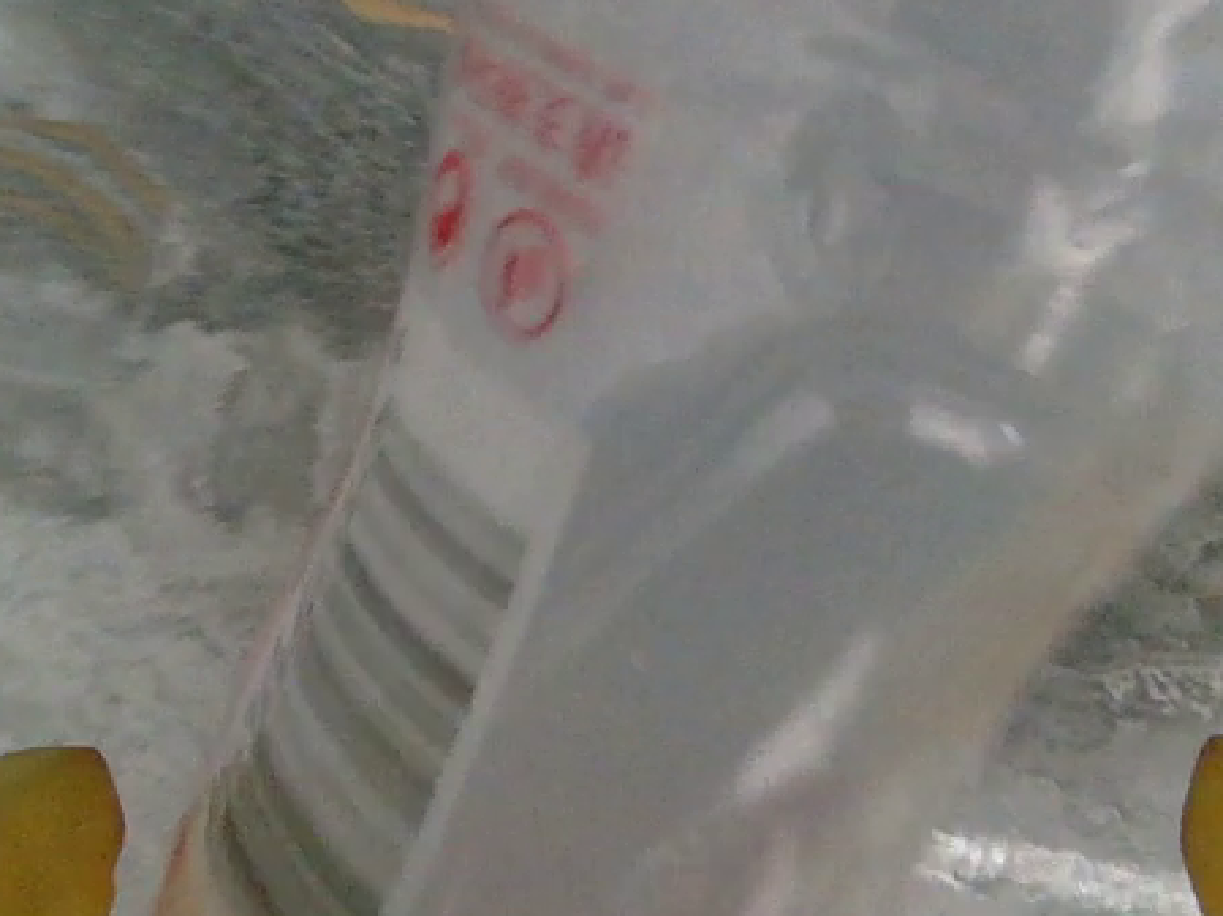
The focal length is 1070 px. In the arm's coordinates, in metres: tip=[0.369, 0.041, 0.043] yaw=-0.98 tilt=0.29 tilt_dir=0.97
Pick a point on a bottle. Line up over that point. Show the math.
Bottle: at (933, 131)
Spot straight below the gripper: (662, 720)
Offset right in the image: about 0.025 m
Offset up in the image: about 0.058 m
Image right, in the arm's axes = (cos(yaw), sin(yaw)) = (cos(-0.98), sin(-0.98)) = (0.557, -0.830)
Image up, in the arm's axes = (-sin(yaw), cos(yaw)) = (0.830, 0.557)
Move = offset right * image right + offset up * image up = 0.025 * (0.557, -0.830) + 0.058 * (0.830, 0.557) = (0.062, 0.012) m
Target = tip + move = (0.369, 0.041) + (0.062, 0.012) = (0.431, 0.053) m
Distance to move = sqrt(0.062^2 + 0.012^2) = 0.063 m
Lined up before the move (within 0.02 m)? 0.063 >= 0.02, so no
